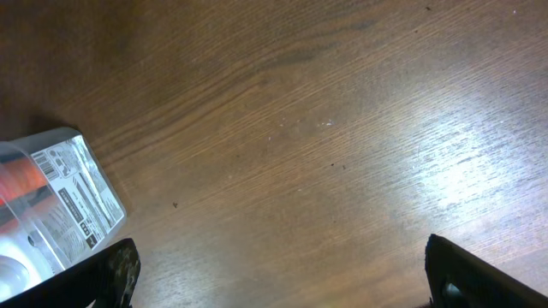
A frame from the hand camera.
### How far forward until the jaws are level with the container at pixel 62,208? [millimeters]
Roughly 100 millimeters ahead of the tips.

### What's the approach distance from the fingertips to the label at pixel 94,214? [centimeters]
About 11.9 centimeters.

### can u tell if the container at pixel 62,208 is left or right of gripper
left

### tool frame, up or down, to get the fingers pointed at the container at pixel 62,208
It's down in the gripper's frame.

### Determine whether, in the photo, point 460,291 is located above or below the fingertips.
Point 460,291 appears below the fingertips in the photo.

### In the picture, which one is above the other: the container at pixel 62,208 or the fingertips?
In the picture, the container at pixel 62,208 is above the fingertips.

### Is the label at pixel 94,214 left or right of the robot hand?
Left.

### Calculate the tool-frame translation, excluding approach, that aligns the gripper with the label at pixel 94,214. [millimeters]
It's 151 millimeters to the left and 74 millimeters down in the gripper's frame.

